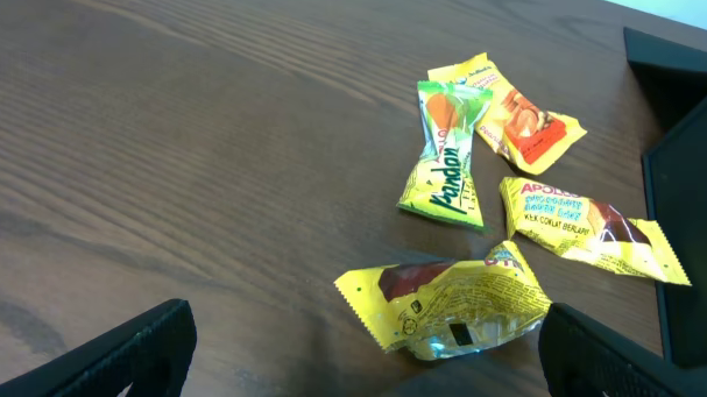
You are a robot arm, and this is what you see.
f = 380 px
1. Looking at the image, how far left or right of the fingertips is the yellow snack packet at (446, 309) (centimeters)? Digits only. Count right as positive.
4.0
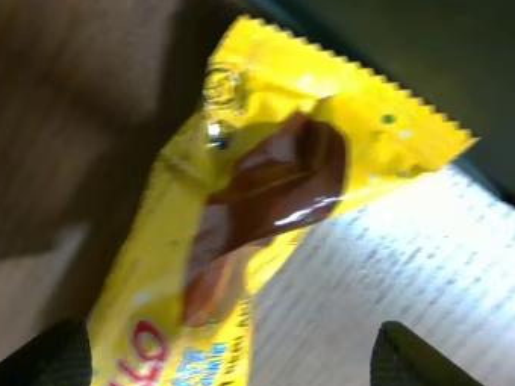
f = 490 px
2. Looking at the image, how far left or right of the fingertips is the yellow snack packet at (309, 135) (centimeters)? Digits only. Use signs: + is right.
1.7
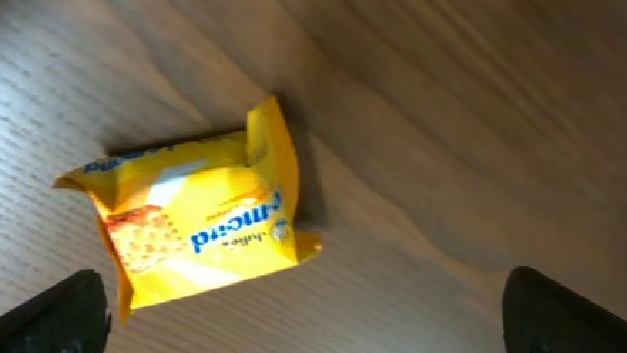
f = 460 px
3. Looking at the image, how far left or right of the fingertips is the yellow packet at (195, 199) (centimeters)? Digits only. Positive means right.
-3.2
